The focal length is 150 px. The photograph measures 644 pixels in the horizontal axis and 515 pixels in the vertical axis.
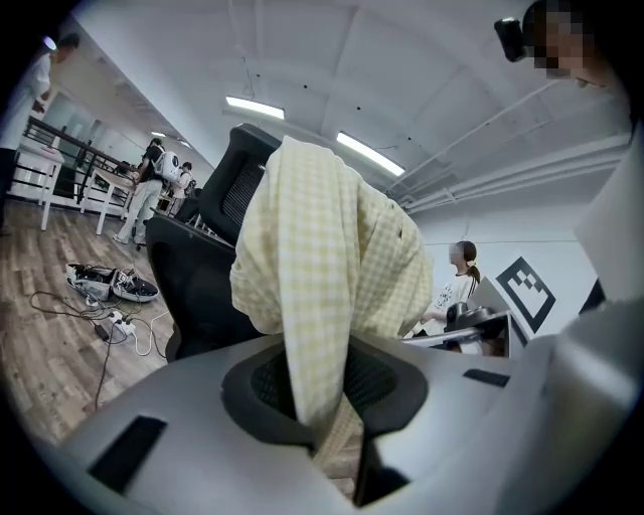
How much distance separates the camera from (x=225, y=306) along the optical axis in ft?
0.859

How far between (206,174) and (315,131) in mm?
3668

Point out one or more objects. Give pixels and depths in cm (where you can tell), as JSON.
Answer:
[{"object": "chair", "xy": [190, 271], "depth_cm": 20.7}, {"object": "garment", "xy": [322, 261]}]

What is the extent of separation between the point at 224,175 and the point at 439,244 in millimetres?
3196

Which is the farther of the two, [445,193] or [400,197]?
[400,197]

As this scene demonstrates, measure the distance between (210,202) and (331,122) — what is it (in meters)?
3.593

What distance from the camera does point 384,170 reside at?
3048 millimetres

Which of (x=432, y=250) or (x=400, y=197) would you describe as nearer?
(x=432, y=250)

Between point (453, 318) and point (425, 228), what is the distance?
3.568 meters

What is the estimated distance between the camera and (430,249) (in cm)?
257.1

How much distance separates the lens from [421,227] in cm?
305.7

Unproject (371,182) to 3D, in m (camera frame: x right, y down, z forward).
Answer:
(1.316, -1.977, 3.676)

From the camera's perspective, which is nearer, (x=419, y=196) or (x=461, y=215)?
(x=461, y=215)

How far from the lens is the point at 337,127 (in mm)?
2595

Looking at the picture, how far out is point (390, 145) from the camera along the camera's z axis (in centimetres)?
246.1

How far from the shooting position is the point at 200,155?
2.916 metres

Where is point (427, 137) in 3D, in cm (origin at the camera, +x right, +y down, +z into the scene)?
(180.7, -206.7, 189.1)

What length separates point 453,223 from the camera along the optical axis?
7.307ft
